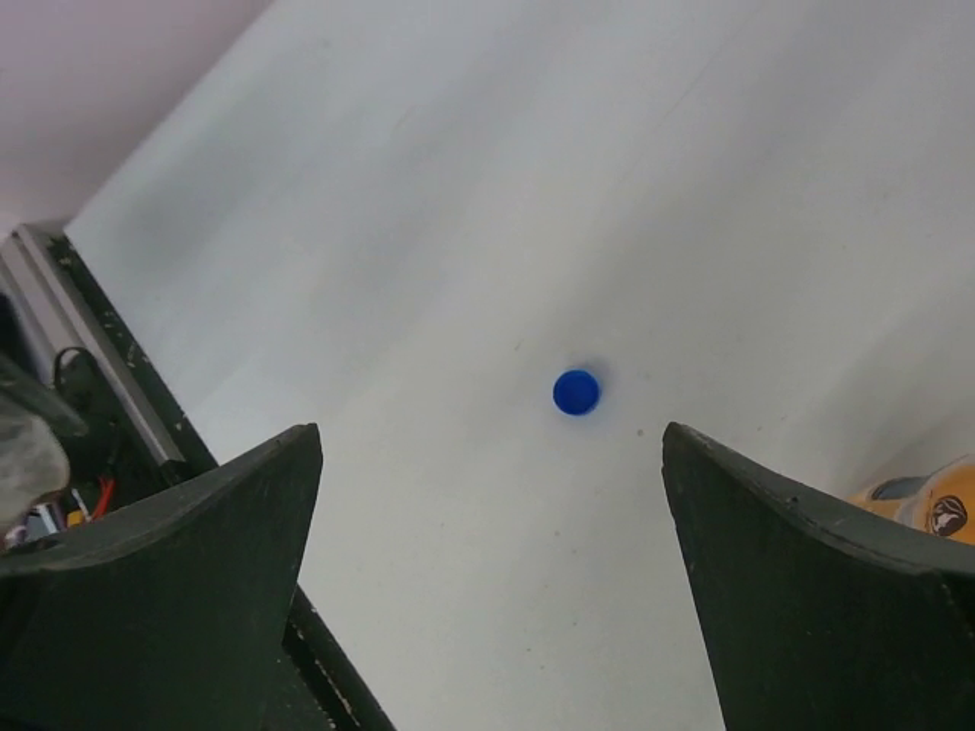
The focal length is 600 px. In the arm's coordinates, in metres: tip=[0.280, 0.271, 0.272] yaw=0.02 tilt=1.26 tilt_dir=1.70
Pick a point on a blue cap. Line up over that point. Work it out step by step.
Blue cap: at (576, 387)
Going straight down, the gripper lands at: (617, 527)
Error right in the image ≈ -0.020 m
Error up in the image ≈ 0.090 m
Image right, in the arm's axes = (cos(yaw), sin(yaw)) = (cos(0.02), sin(0.02)) = (1.000, 0.020)
Image up, in the arm's axes = (-sin(yaw), cos(yaw)) = (-0.020, 1.000)
Move = error right · image right + error up · image up = -0.020 · (1.000, 0.020) + 0.090 · (-0.020, 1.000) = (-0.022, 0.090) m
Goal = tip + move = (0.280, 0.271) + (-0.022, 0.090) = (0.258, 0.361) m
Distance to move = √((-0.022)² + 0.090²) = 0.093 m
Lined up already (within 0.02 m)? 0.093 ≥ 0.02, so no
